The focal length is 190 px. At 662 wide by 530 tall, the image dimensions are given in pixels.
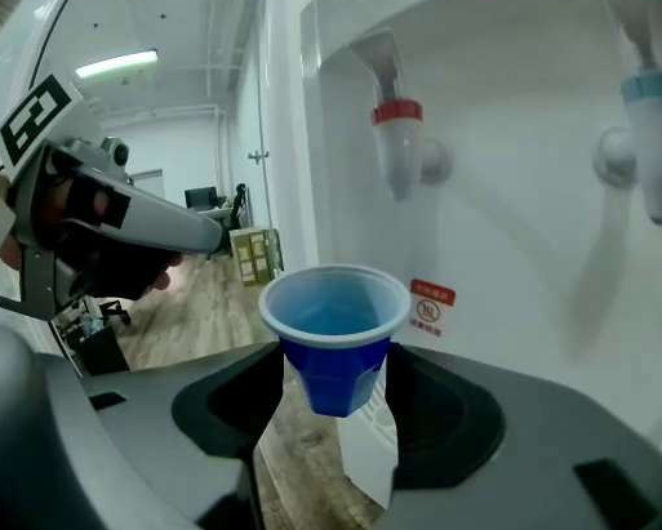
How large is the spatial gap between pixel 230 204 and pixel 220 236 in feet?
12.56

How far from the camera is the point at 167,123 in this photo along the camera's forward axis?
259.2 centimetres

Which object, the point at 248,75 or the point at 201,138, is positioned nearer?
the point at 248,75

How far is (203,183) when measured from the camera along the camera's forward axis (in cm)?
330.2

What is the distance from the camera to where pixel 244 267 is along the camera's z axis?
164.3cm

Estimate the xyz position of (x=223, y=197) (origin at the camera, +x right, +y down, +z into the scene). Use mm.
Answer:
(-2156, -1321, 3486)

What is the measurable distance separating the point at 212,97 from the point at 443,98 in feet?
15.46

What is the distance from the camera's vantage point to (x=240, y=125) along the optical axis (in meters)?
2.53

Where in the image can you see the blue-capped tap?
(652,145)

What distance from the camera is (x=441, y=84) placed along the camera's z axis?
0.08 meters

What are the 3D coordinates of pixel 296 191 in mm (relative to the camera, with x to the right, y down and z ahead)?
(-113, -236, 595)

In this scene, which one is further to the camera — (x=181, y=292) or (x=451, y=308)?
(x=181, y=292)

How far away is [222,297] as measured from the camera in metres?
1.52

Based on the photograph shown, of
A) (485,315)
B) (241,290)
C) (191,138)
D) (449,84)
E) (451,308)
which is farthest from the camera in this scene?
(191,138)

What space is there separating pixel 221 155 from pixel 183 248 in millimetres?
4409

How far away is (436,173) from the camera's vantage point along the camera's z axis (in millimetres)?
112

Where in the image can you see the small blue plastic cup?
(336,339)

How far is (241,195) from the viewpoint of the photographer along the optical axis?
3092 millimetres

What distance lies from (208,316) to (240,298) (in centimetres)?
30.1

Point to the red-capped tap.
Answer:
(398, 145)
